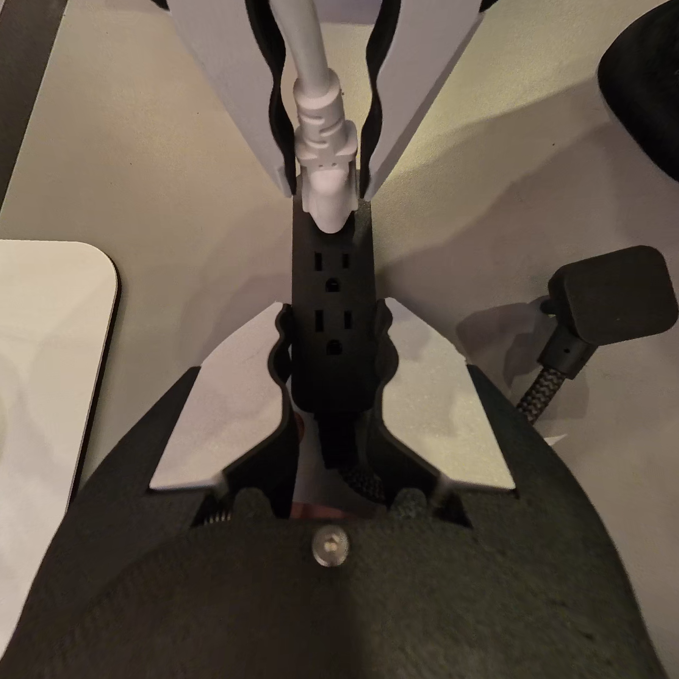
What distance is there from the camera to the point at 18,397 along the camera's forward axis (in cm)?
15.0

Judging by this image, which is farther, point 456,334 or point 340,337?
point 456,334

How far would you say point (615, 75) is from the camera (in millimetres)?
178

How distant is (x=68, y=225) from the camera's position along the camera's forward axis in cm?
17.3

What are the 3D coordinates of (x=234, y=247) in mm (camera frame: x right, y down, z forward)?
(-59, -52, 169)

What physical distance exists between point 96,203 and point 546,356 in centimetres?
24.9

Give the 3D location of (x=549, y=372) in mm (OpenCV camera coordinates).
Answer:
(85, 13, 126)

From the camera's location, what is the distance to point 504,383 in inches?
5.99

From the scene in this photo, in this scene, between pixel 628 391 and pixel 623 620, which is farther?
pixel 628 391

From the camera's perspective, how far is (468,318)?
0.159 m

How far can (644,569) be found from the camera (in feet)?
0.443

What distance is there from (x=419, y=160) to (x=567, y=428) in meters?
0.162

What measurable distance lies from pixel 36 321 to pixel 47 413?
0.164ft

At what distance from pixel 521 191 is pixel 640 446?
0.141 metres

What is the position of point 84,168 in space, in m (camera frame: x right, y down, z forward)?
(-0.156, -0.105, 0.181)

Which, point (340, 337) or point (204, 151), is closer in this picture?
point (340, 337)

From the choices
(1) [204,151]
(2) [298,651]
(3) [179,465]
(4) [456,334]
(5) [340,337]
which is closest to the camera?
(2) [298,651]

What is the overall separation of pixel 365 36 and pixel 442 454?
0.859ft

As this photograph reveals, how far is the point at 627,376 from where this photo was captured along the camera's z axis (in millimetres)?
152

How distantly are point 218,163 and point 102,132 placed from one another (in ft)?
0.263

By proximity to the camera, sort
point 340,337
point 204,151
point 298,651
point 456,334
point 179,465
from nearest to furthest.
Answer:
point 298,651
point 179,465
point 340,337
point 456,334
point 204,151

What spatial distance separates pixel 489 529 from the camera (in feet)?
0.183

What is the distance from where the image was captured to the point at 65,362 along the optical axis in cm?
15.3
